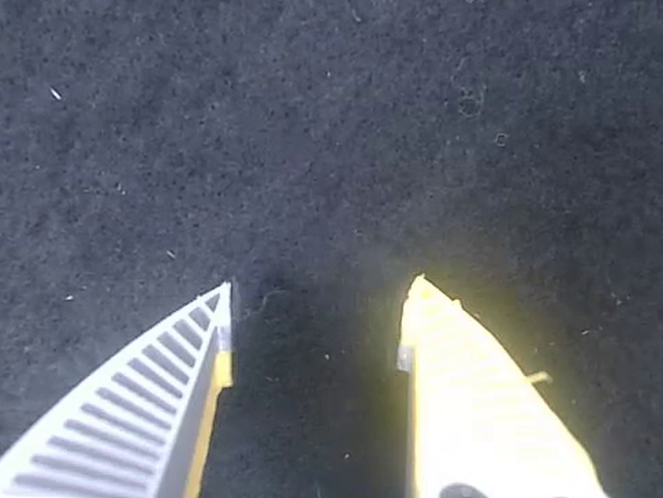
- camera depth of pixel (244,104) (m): 0.13
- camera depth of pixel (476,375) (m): 0.10
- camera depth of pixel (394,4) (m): 0.13
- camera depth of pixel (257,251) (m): 0.13
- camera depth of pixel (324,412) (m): 0.14
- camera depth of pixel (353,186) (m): 0.13
